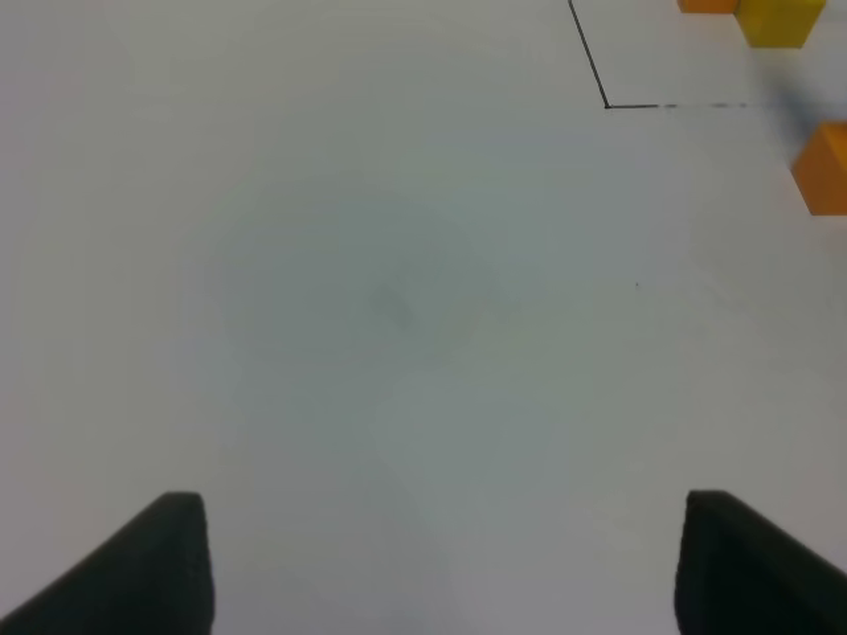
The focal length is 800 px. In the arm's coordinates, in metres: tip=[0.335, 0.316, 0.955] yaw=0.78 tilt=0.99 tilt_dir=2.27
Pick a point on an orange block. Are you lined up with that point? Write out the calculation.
Orange block: pixel (818, 171)
Where the gripper would land, going straight down: below the image
Offset right in the image: about 0.250 m
Offset up in the image: about 0.286 m
Image right, in the arm's axes = (cos(yaw), sin(yaw)) = (cos(0.78), sin(0.78)) = (0.711, 0.703)
Image up, in the arm's axes = (-sin(yaw), cos(yaw)) = (-0.703, 0.711)
Move = offset right * image right + offset up * image up = 0.250 * (0.711, 0.703) + 0.286 * (-0.703, 0.711) = (-0.023, 0.379) m
Goal = tip + move = (0.335, 0.316) + (-0.023, 0.379) = (0.312, 0.695) m
Distance to move = sqrt((-0.023)^2 + 0.379^2) = 0.380 m
Lined up (within 0.02 m)? 0.380 >= 0.02, so no
